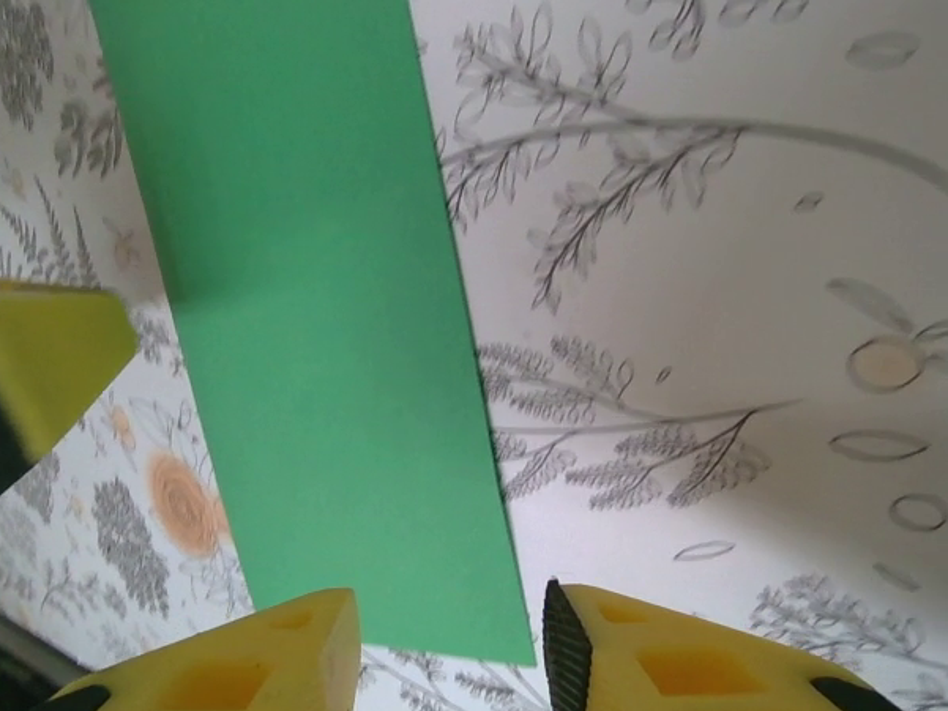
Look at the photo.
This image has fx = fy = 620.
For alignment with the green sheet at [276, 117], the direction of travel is left.
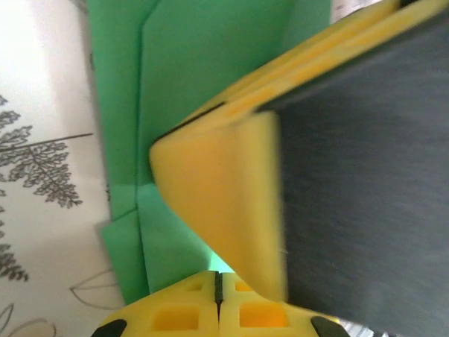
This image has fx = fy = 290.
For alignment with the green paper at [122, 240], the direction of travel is left.
